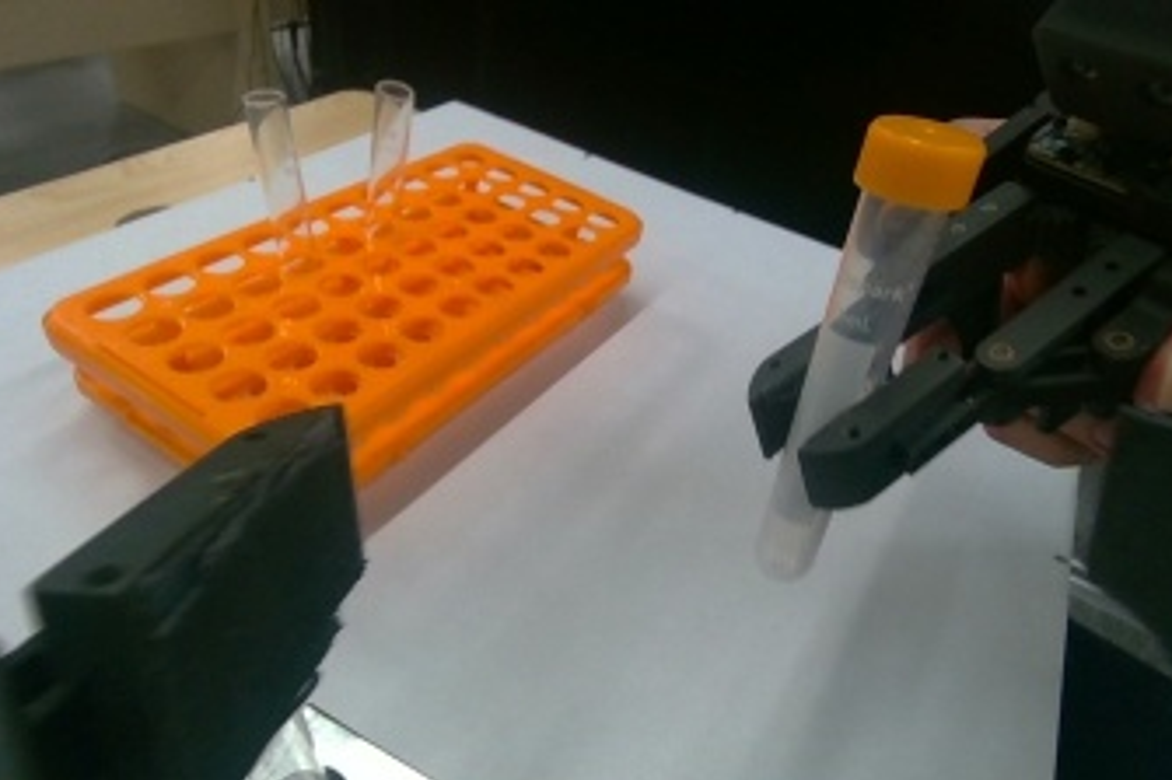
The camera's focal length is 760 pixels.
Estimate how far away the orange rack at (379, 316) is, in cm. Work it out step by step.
Physical size ≈ 24.4 cm
Edge pixels: (130, 422), (639, 224)
Apparent size = √((639 - 130)² + (422 - 224)²) = 546 px
Distance = focal length · physical size / apparent size = 760 · 24.4 / 546 = 34.0 cm
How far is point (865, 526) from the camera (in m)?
0.331
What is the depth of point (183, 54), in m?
1.752
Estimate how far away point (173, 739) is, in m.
0.060
